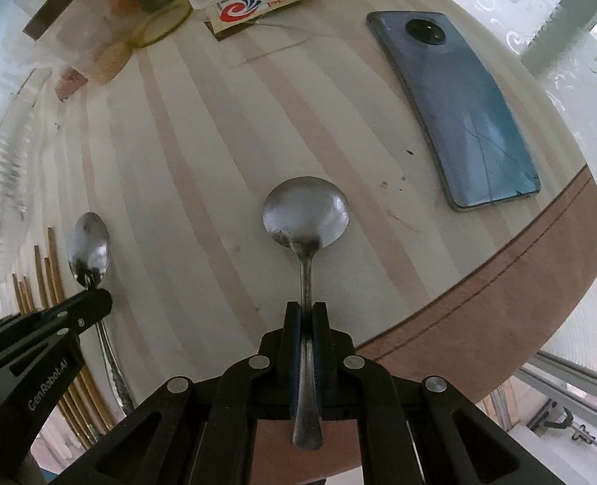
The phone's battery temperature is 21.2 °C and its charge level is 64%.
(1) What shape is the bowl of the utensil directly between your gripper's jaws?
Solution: Round
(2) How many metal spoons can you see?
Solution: Two
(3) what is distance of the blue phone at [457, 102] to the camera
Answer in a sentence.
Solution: The camera sees the blue phone at [457, 102] at a depth of 5.4 inches.
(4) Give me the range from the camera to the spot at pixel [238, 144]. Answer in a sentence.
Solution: The spot at pixel [238, 144] sits 5.9 inches from the camera.
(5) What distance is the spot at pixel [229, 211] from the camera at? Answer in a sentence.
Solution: In camera coordinates, the spot at pixel [229, 211] has a depth of 5.7 inches.
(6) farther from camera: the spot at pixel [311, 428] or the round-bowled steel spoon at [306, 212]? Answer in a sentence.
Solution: Comparing how far the spot at pixel [311, 428] and the round-bowled steel spoon at [306, 212] are from the camera, the farther is the round-bowled steel spoon at [306, 212].
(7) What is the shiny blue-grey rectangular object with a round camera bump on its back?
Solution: Phone
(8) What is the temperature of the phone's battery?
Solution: 21.2 °C
